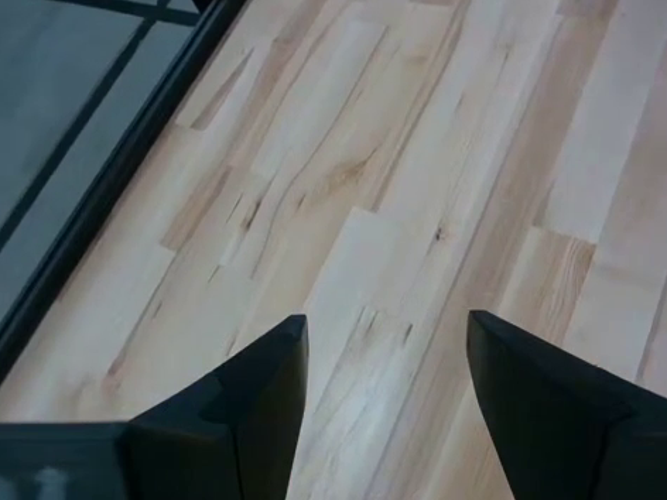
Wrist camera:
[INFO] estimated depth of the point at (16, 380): 398 mm
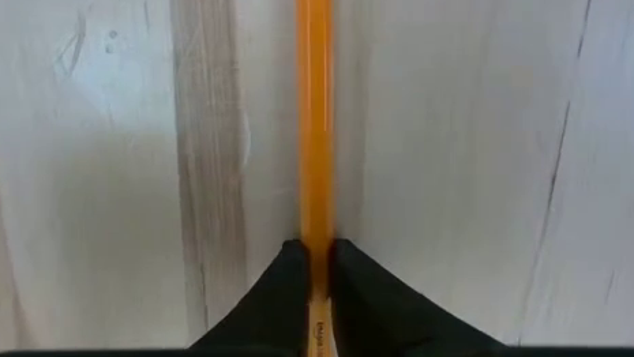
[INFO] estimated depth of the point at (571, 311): 107 mm
